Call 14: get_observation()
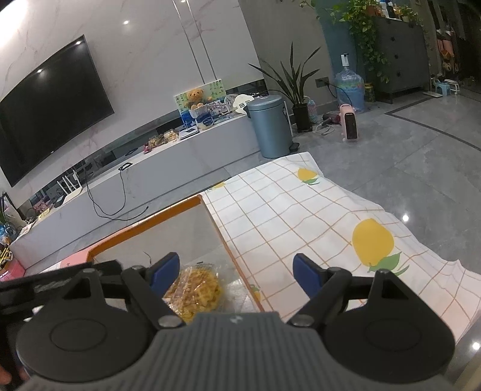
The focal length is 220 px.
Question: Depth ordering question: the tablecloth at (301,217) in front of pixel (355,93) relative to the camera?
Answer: Yep.

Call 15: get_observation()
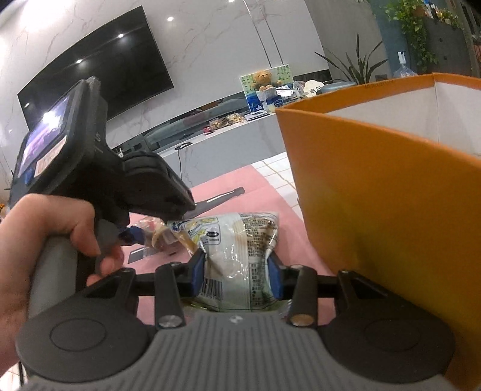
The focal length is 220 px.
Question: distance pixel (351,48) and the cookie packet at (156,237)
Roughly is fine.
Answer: About 2.0 meters apart.

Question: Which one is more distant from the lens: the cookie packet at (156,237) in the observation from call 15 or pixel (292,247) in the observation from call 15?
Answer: My answer is the cookie packet at (156,237) in the observation from call 15.

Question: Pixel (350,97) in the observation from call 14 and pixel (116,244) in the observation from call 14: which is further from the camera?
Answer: Pixel (350,97) in the observation from call 14 is further away.

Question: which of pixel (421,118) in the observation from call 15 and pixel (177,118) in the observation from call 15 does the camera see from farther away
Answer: It's pixel (177,118) in the observation from call 15.

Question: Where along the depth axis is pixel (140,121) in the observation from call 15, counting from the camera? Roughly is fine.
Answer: I'd say 1.4 meters.

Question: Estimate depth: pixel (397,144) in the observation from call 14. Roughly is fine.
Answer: The depth is 1.2 meters.

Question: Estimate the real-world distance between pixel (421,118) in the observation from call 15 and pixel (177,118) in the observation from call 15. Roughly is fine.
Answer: That's roughly 1.5 meters.

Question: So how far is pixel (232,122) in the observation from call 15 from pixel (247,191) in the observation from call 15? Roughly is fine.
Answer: I'd say 1.2 meters.

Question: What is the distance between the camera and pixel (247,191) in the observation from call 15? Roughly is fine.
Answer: Close to 0.3 meters.

